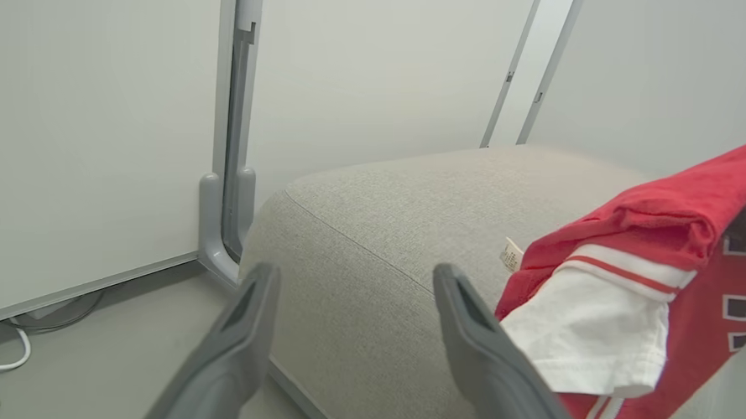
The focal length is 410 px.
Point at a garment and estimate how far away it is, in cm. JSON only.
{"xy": [672, 217], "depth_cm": 17.4}
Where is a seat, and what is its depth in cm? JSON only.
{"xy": [404, 226], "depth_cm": 45.7}
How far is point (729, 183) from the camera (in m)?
0.180
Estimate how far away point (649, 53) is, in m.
1.102
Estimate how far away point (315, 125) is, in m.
0.874
